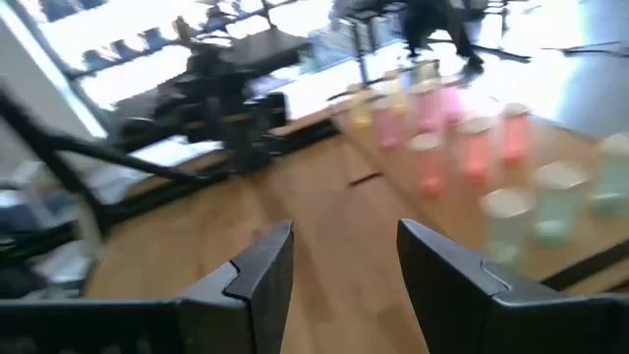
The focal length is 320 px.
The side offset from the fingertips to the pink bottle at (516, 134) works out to 178 mm to the right.
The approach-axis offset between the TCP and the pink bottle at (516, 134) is 206 mm.
